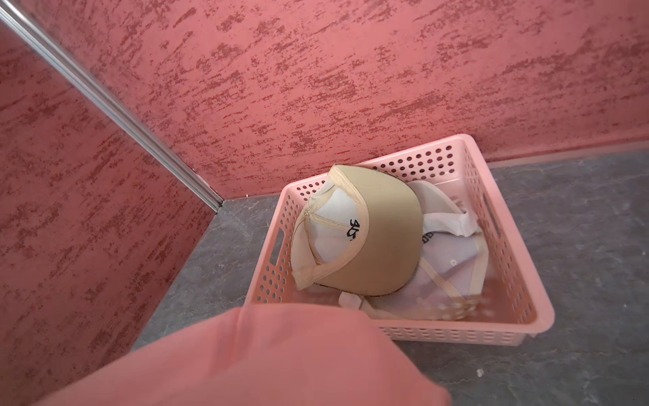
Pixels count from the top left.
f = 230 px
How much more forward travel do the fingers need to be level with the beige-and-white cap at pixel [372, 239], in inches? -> 8.9 inches
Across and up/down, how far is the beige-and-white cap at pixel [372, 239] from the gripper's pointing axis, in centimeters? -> right: 7.7 centimeters / down: 12.0 centimeters
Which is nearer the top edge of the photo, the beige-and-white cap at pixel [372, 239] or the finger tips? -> the beige-and-white cap at pixel [372, 239]
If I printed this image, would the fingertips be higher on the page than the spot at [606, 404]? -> yes
